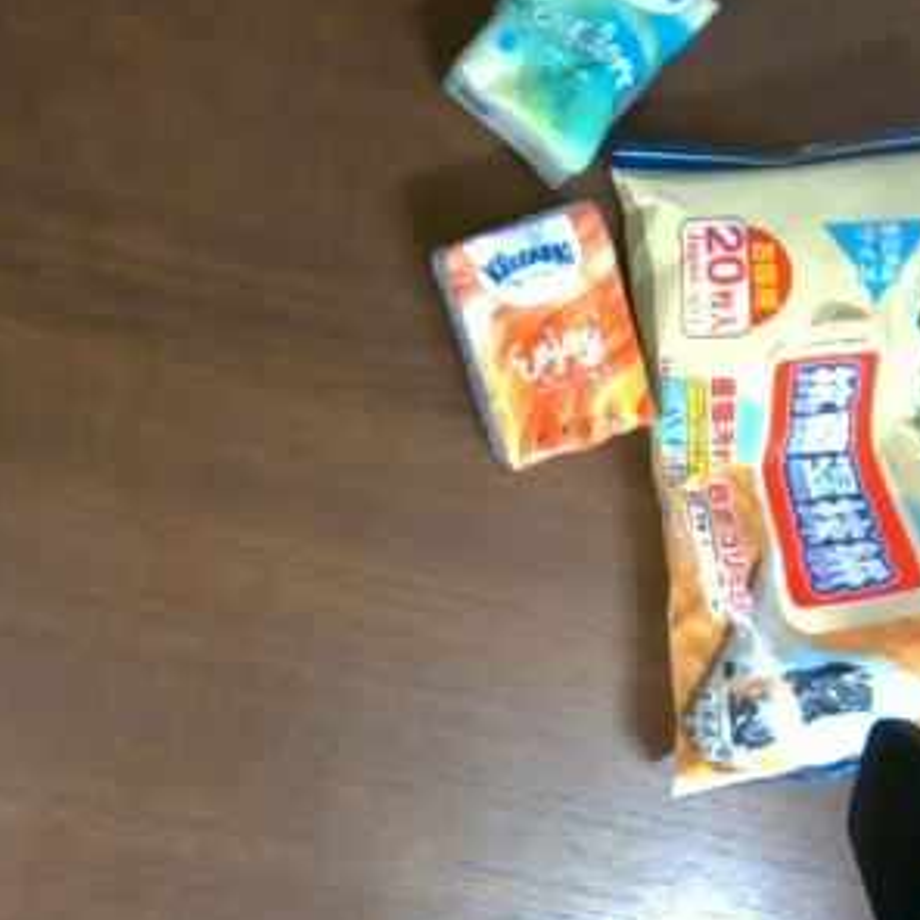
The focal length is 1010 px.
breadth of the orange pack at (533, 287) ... 2.1 in
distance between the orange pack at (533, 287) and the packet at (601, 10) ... 3.4 in
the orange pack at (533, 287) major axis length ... 2.9 in
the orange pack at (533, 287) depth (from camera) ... 12.2 in
